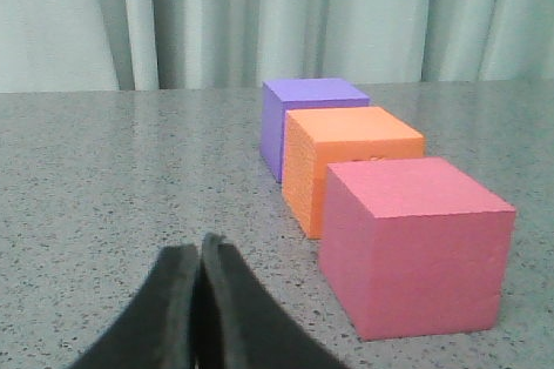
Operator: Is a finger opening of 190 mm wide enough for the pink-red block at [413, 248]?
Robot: Yes
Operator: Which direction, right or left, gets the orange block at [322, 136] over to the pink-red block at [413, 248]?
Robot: Right
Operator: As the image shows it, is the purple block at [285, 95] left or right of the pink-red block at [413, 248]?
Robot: Left
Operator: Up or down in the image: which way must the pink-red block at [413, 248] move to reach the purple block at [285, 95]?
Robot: Up
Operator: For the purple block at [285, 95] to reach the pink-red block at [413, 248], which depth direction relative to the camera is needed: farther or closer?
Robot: Closer
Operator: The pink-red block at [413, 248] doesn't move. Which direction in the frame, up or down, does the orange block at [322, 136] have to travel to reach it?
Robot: Down
